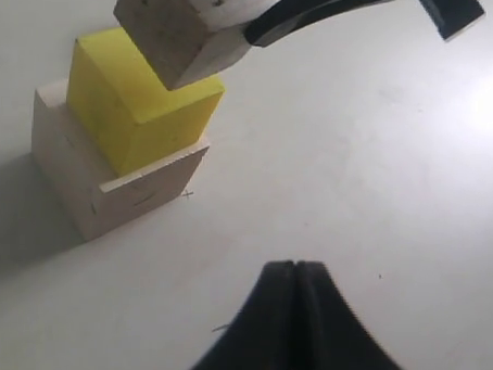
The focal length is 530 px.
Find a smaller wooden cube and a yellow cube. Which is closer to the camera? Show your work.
Smaller wooden cube: at (102, 200), depth: about 31.9 cm
Yellow cube: at (138, 123), depth: about 27.3 cm
Comparison: 27.3 < 31.9
Closer to the camera: yellow cube
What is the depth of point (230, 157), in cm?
45.1
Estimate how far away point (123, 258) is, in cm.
37.3
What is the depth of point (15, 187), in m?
0.37
